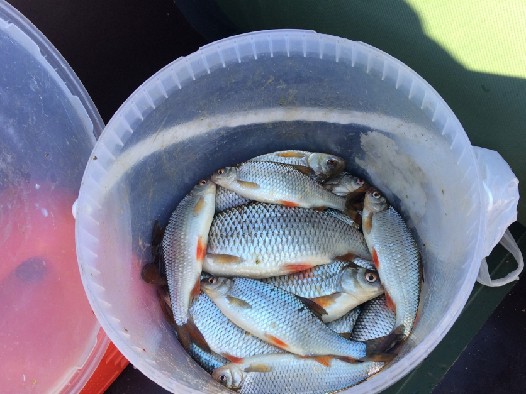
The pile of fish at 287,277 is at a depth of 456 mm.
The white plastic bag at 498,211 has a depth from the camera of 417 mm.
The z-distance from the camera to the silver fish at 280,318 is 416 mm.
